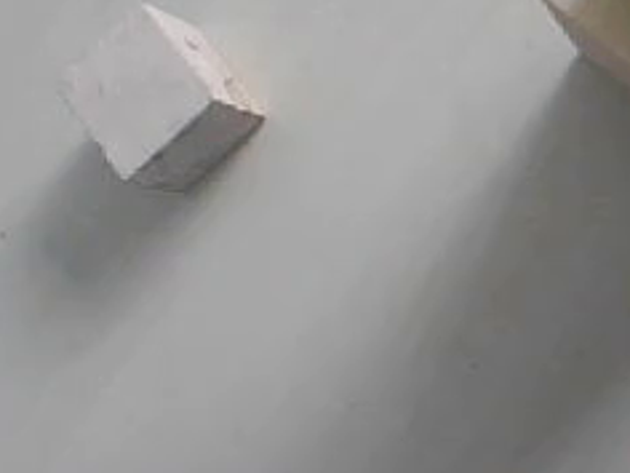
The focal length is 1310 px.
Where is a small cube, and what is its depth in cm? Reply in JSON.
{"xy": [158, 100], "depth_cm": 39.3}
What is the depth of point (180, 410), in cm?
43.3
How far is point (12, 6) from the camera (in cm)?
45.3
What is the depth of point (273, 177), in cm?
42.7
